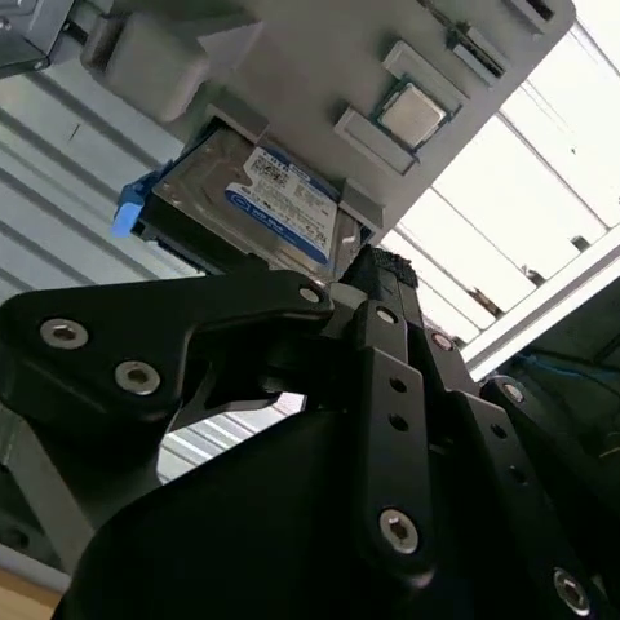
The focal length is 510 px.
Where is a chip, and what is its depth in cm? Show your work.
Location: (408, 113)
Endpoints: (390, 97), (431, 133)
Apparent span = sqrt((431 - 390)**2 + (133 - 97)**2) = 55 px
Actual span ~ 3.3 cm
Distance from the camera = focal length * actual span / apparent span = 510 * 3.3 / 55 = 30.6 cm
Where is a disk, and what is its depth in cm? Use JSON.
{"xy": [274, 198], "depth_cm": 26.6}
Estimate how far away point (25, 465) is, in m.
0.071
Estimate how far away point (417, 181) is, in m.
0.342
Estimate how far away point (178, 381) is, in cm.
7.5
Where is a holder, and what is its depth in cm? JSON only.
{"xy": [323, 63], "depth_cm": 30.7}
